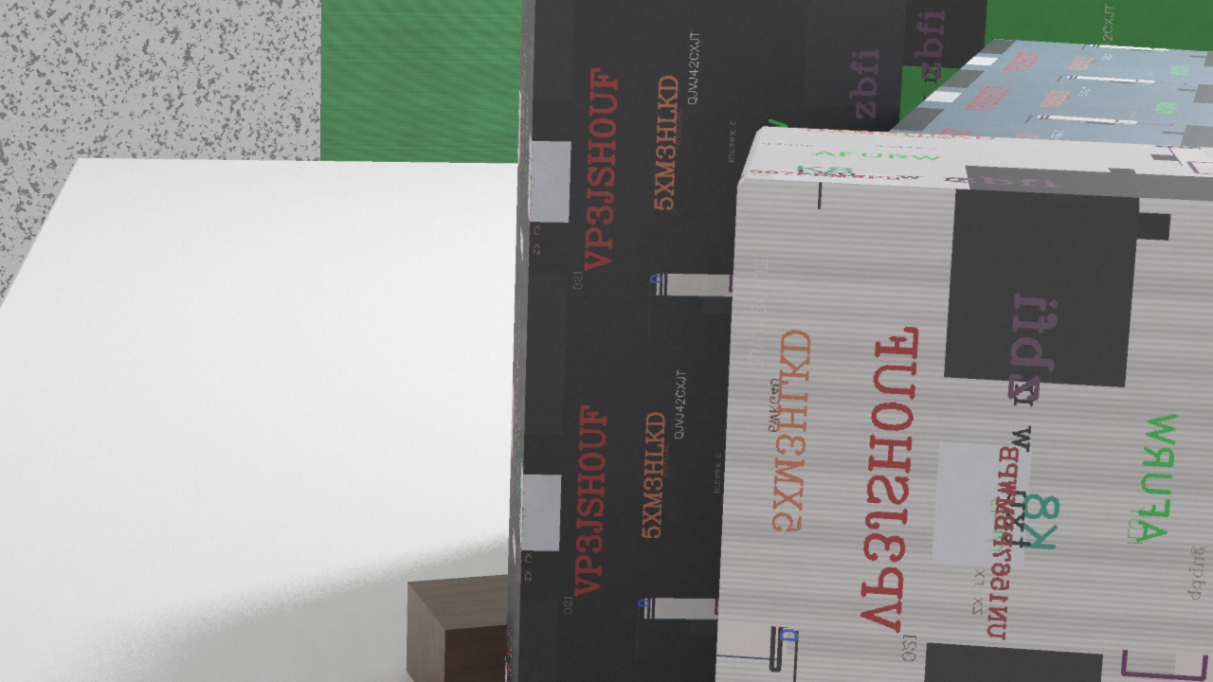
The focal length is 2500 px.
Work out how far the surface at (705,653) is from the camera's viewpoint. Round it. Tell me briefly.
Somewhere near 48 cm.

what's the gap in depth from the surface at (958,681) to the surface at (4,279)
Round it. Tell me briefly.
The surface at (4,279) sits 345 cm further back.

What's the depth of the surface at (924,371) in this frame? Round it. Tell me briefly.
It's 26 cm away.

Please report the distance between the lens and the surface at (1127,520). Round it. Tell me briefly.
26 cm or so.

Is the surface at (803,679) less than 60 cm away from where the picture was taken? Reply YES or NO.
YES

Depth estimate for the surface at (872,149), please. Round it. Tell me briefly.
Somewhere near 28 cm.

